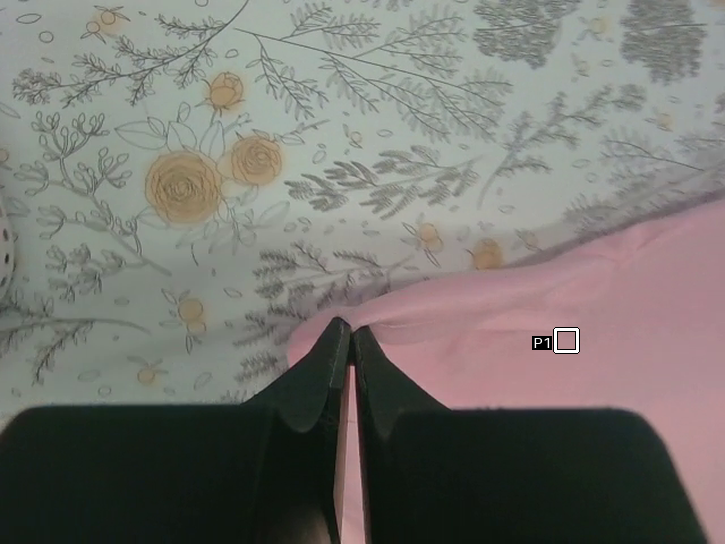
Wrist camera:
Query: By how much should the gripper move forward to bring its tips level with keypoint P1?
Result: 6.7 centimetres
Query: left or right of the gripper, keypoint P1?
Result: Right
